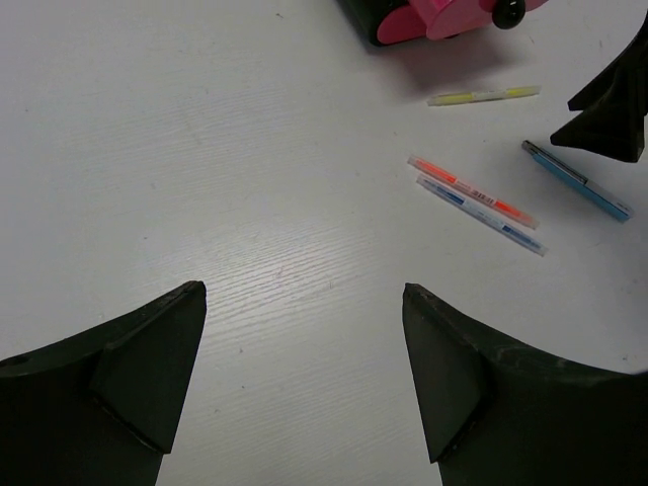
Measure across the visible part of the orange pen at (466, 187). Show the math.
Physical size ≈ 15.5 cm
Endpoints: (409, 157), (537, 226)
Size in pixels = sqrt((537 - 409)^2 + (226 - 157)^2) = 145 px
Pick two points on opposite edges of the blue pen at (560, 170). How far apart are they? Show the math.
Physical size ≈ 14.1 cm
Endpoints: (522, 145), (630, 217)
Size in pixels = sqrt((630 - 522)^2 + (217 - 145)^2) = 130 px
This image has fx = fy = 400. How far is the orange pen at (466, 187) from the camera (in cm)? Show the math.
Depth = focal length * physical size / size in pixels = 400 * 15.5 / 145 = 42.8 cm
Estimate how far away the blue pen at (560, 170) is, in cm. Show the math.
Depth = focal length * physical size / size in pixels = 400 * 14.1 / 130 = 43.4 cm
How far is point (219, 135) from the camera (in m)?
0.401
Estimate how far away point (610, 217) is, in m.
0.441
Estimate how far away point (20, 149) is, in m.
0.365
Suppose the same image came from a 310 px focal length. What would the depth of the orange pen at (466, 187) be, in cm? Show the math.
Depth = focal length * physical size / size in pixels = 310 * 15.5 / 145 = 33.1 cm
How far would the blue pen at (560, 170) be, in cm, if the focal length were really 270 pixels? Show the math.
Depth = focal length * physical size / size in pixels = 270 * 14.1 / 130 = 29.3 cm
